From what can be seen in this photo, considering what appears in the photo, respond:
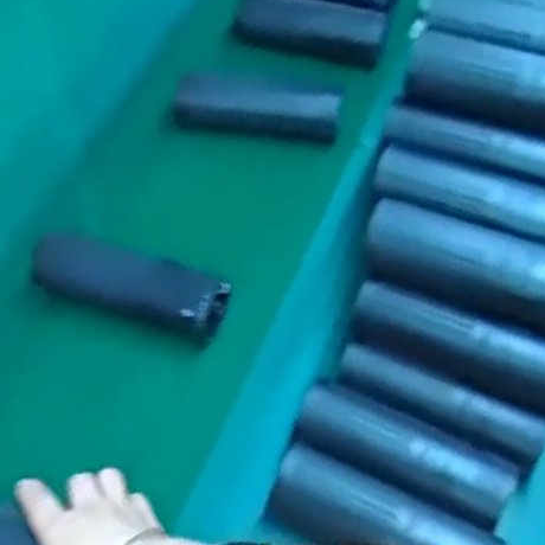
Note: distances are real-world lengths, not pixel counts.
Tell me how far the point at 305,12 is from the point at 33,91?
1.045ft

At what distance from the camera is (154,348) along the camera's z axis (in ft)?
2.324

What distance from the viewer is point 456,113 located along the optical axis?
2.282 ft

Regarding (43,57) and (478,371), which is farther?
(43,57)

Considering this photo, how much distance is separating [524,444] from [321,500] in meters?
0.156

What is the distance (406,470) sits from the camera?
0.624 metres

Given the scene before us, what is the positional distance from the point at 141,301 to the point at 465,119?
0.971ft

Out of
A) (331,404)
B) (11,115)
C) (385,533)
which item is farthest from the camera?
(11,115)

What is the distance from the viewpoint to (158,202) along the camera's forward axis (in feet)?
2.813

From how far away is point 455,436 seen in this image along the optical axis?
633 mm

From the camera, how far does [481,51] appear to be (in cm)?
68.9

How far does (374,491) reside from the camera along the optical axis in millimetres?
615

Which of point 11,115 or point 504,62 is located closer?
point 504,62

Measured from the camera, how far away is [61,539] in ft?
1.817

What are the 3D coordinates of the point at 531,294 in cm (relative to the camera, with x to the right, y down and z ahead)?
(17.7, 1.5, 59.4)

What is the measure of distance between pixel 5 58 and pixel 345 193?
17.35 inches

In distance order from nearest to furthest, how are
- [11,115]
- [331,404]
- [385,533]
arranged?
[385,533] → [331,404] → [11,115]

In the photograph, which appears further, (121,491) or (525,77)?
(525,77)

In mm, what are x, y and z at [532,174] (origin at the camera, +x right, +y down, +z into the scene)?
(200, -75, 668)

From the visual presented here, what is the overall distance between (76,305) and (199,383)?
0.116 meters

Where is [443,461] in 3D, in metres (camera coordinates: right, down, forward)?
(0.123, 0.135, 0.625)

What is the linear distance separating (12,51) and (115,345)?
1.570ft

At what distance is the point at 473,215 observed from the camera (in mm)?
648
